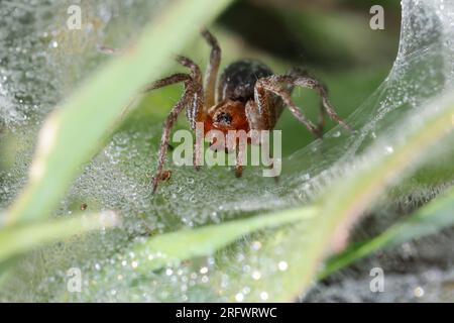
The real-world width of the spider at [235, 100] is close to two centimetres.
The distance between the lens and the spider at [235, 100] is twelve centimetres.
